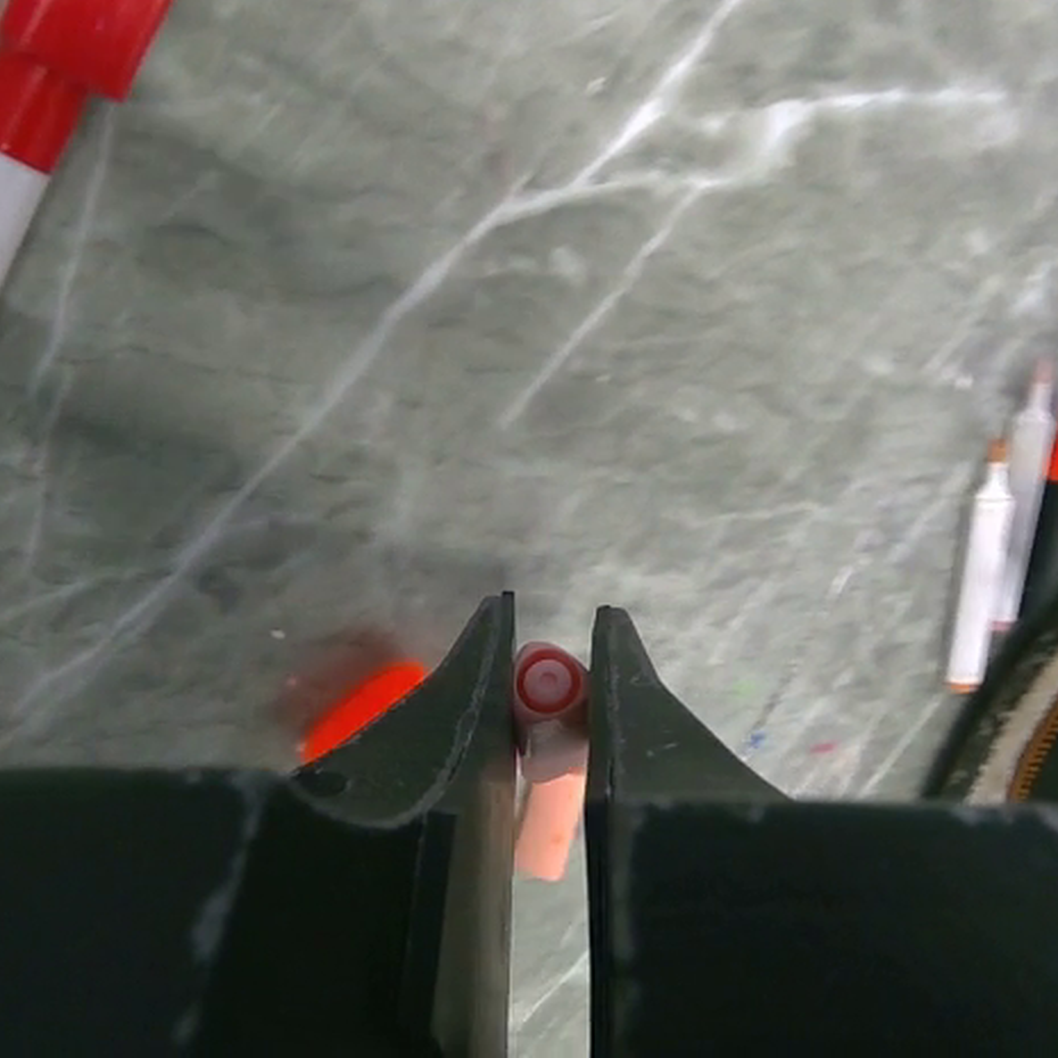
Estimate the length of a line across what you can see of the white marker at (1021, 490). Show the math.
True span ≈ 10.0 cm
Opposite edges: (996, 624), (1046, 362)
Span in pixels = √((1046 − 996)² + (624 − 362)²) = 267 px
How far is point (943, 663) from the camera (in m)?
0.343
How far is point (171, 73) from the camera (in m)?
0.107
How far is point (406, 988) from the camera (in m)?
0.065
